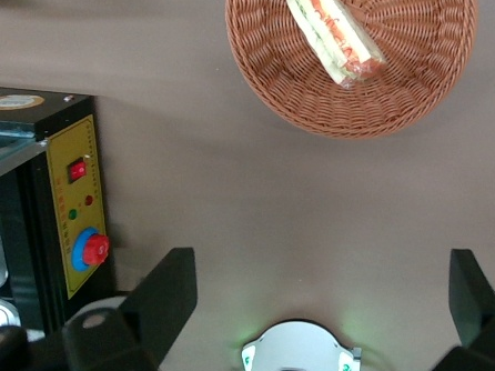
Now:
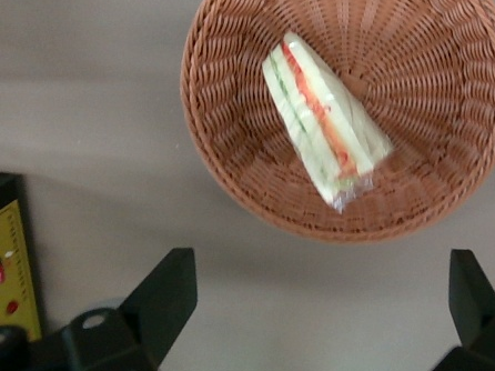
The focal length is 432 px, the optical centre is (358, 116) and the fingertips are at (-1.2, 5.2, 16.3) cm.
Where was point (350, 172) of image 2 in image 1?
[354, 61]
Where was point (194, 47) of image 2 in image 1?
out of view
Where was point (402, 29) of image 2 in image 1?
out of view
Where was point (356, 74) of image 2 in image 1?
[357, 4]
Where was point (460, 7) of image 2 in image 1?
out of view
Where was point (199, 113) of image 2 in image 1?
[239, 33]
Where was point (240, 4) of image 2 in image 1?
out of view
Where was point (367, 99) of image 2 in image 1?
[366, 24]
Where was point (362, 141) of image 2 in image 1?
[363, 43]
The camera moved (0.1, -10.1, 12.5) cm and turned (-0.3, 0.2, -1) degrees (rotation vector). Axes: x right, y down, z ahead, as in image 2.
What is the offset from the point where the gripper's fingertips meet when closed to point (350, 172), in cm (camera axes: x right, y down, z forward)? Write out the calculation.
In image 1: (354, 61)
Lens distortion: small
Corrected for the turn = (354, 61) rotated by (0.3, -0.2, 1) degrees = (353, 59)
Disparity in y = 59 - 172 = -113 px
Pixels from centre = 59 - 116 = -57 px
Depth = (focal length * move down - pixels from centre * move ahead) / disparity = (432 * (-10.1) - (-57) * 12.5) / (-113) = (-4363.2 - (-712.5)) / (-113) = -3650.7 / (-113) = 32.3 cm
Right of the camera = (x - centre x) * depth / focal length = (350 - 358) * 32.3 / 432 = -0.6 cm
Down from the camera = (y - centre y) * depth / focal length = (172 - 116) * 32.3 / 432 = 4.2 cm
Offset = (right, down, depth) - fingertips = (-0.6, 4.2, 32.3) - (-1.2, 5.2, 16.3) = (0.6, -1.0, 16.0) cm
If I closed now, would that point be between the fingertips? no
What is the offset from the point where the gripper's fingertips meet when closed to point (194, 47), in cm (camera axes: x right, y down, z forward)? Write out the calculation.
In image 1: out of view, so can't triangulate
Depth ≈ 36.1 cm
Right of the camera = (x - centre x) * depth / focal length = (194 - 358) * 36.1 / 432 = -13.7 cm
Down from the camera = (y - centre y) * depth / focal length = (47 - 116) * 36.1 / 432 = -5.8 cm
Offset = (right, down, depth) - fingertips = (-13.7, -5.8, 36.1) - (-1.2, 5.2, 16.3) = (-12.5, -11.0, 19.8) cm
If I closed now, would that point be between the fingertips? no
